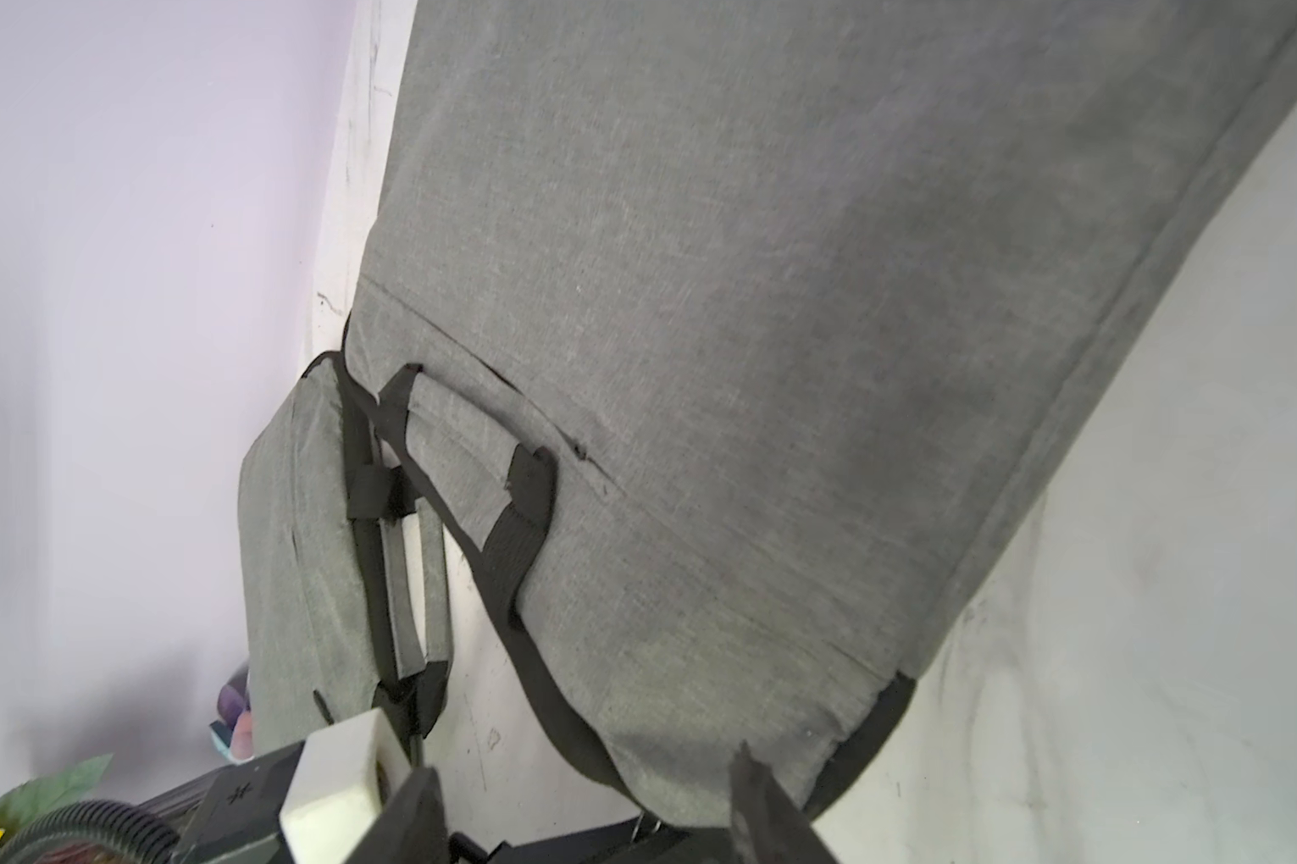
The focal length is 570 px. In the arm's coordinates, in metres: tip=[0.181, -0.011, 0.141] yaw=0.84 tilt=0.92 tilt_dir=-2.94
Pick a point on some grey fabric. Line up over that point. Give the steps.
Grey fabric: pixel (785, 233)
Going straight down, the gripper lands at: (799, 694)
Offset right in the image ≈ -0.007 m
Offset up in the image ≈ 0.117 m
Image right, in the arm's axes = (cos(yaw), sin(yaw)) = (cos(0.84), sin(0.84)) = (0.667, 0.745)
Image up, in the arm's axes = (-sin(yaw), cos(yaw)) = (-0.745, 0.667)
Move = offset right × image right + offset up × image up = -0.007 × (0.667, 0.745) + 0.117 × (-0.745, 0.667) = (-0.092, 0.073) m
Target = tip + move = (0.181, -0.011) + (-0.092, 0.073) = (0.089, 0.062) m
Length of the move = √((-0.092)² + 0.073²) = 0.117 m
Lined up already (within 0.02 m)? 0.117 ≥ 0.02, so no
